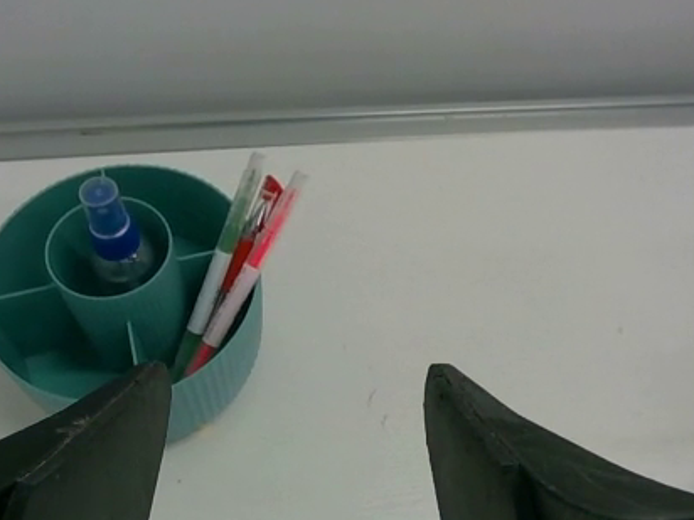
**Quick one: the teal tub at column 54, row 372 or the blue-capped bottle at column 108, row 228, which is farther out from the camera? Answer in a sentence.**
I think the teal tub.

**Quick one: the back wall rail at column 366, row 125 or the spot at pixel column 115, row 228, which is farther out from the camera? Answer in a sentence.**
I think the back wall rail at column 366, row 125.

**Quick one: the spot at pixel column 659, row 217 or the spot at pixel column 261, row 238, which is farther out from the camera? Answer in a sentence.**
I think the spot at pixel column 659, row 217.

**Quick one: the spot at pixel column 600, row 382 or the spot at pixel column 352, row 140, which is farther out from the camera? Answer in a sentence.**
I think the spot at pixel column 352, row 140.

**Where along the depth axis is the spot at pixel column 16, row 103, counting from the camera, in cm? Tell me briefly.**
Estimated at 54.6 cm.

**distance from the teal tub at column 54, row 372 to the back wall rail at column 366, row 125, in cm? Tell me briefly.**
Around 32.1 cm.

